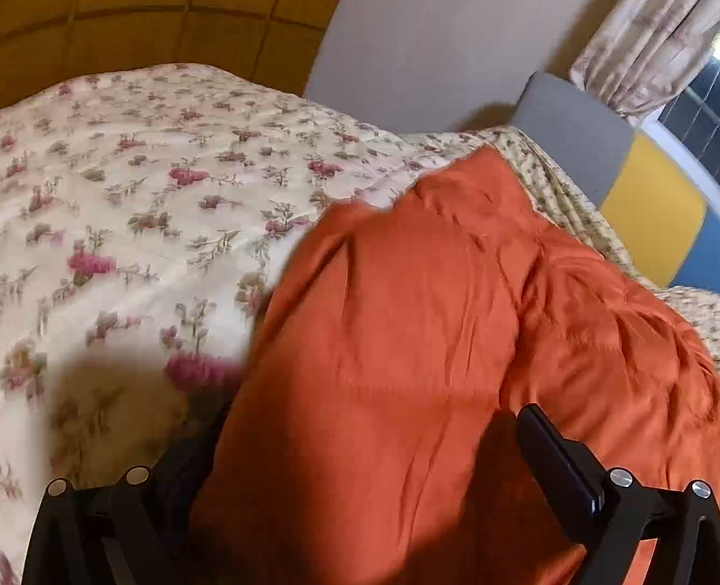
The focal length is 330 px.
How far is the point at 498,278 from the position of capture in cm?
16.1

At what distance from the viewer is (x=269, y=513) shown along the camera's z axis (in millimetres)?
75

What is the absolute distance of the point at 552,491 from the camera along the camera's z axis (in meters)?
0.069

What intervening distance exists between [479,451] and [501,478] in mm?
13

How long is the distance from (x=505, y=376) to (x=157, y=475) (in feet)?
0.441

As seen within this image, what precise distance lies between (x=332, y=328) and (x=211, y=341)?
0.180 ft

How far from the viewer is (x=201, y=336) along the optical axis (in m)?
0.129

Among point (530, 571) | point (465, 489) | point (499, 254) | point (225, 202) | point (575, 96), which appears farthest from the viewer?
point (575, 96)

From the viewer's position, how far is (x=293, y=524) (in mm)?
74

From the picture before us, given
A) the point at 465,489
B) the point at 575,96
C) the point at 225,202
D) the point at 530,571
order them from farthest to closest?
the point at 575,96 → the point at 225,202 → the point at 465,489 → the point at 530,571

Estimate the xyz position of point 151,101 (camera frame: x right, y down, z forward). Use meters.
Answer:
(-0.281, -0.259, 0.329)

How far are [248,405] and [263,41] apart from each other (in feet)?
4.726

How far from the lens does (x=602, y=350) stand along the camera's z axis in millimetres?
134

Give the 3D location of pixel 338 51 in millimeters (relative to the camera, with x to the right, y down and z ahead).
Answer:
(-121, -1155, 1300)

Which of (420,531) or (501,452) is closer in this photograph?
(420,531)

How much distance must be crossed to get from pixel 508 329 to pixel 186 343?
0.144m

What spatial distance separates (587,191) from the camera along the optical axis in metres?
0.820

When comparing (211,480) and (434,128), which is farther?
(434,128)

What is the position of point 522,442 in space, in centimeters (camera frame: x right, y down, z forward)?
(5.3, 4.8, 9.2)

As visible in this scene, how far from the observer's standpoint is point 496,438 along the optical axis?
0.352 feet

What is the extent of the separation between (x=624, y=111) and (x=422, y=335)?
1.284m

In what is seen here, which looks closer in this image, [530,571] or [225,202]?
[530,571]

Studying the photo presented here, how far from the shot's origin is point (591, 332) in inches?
5.62
